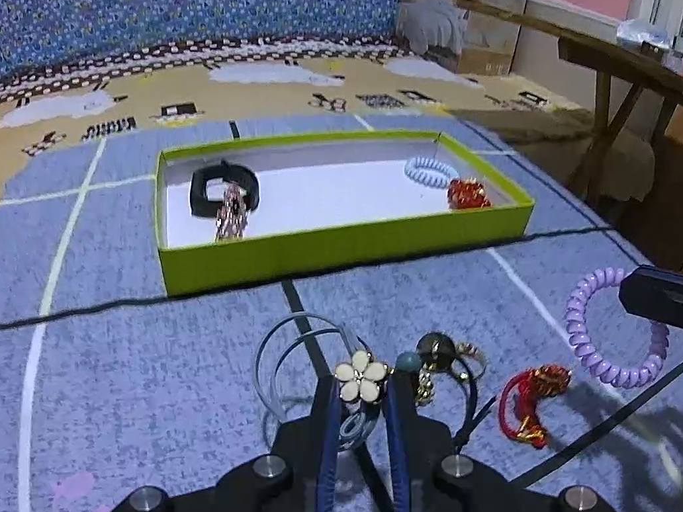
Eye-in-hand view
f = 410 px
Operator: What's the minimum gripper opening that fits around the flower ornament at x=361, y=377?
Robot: about 0.6 in
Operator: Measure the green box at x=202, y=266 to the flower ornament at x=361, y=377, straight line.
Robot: about 5.3 in
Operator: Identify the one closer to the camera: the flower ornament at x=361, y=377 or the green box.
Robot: the flower ornament
